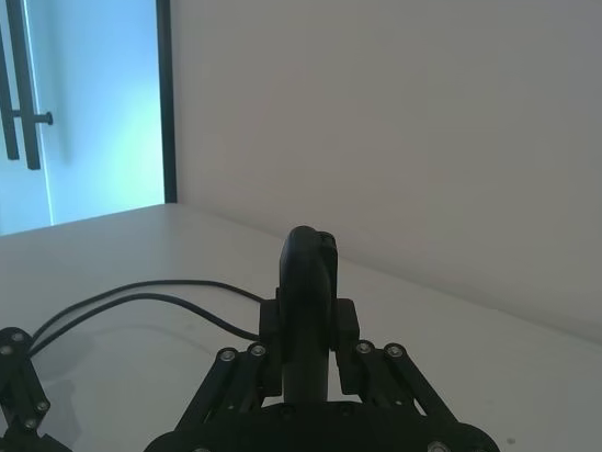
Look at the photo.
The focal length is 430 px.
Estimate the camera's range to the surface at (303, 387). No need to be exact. The camera is 16cm from the surface at (303, 387).
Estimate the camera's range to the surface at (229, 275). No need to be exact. The camera is 47cm from the surface at (229, 275).
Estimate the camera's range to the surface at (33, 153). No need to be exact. The camera is 119cm from the surface at (33, 153).
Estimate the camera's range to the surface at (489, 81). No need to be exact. The camera is 40cm from the surface at (489, 81).
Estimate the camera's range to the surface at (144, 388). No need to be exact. The camera is 30cm from the surface at (144, 388).
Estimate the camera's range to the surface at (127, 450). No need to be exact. The camera is 25cm from the surface at (127, 450).
